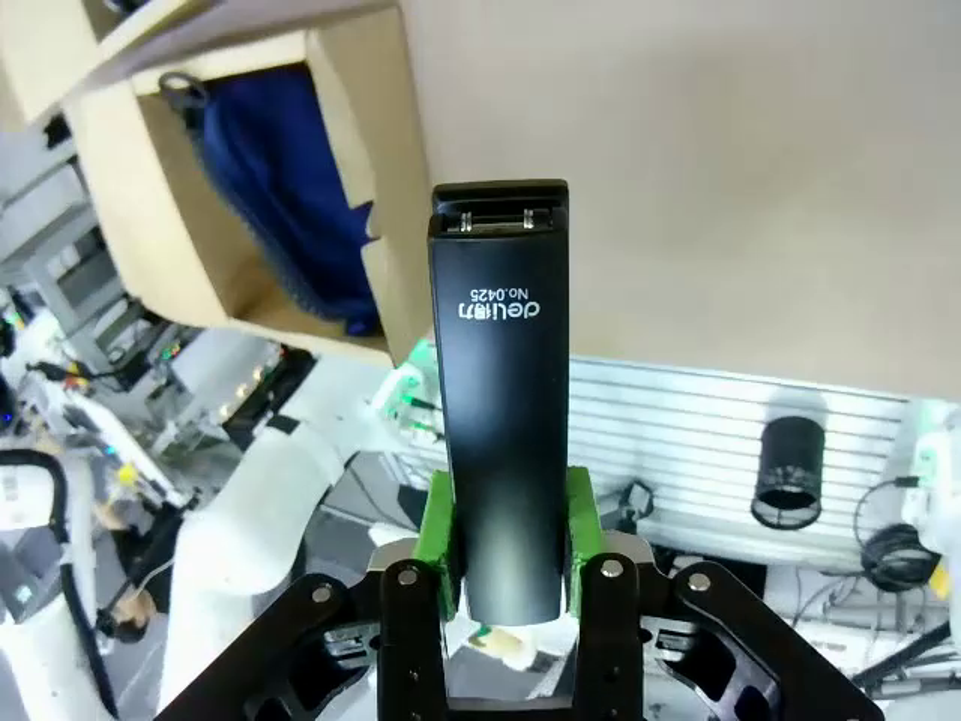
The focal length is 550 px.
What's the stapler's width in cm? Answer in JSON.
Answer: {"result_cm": 2.7}
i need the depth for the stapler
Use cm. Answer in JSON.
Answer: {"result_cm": 11.3}
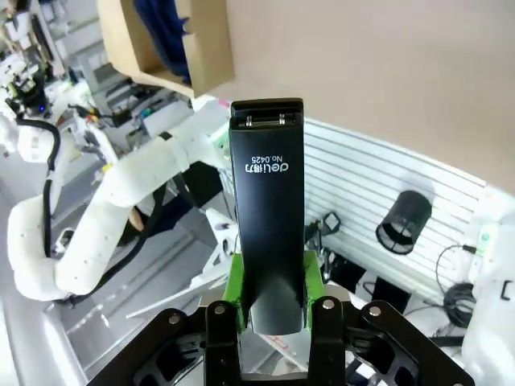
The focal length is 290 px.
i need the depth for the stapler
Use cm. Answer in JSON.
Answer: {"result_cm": 11.3}
